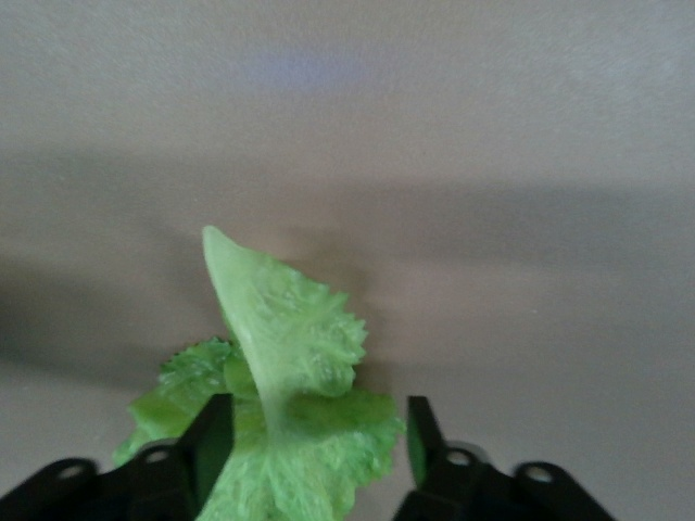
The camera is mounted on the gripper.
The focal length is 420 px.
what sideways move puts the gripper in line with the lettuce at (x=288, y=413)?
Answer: 12 millimetres to the left.
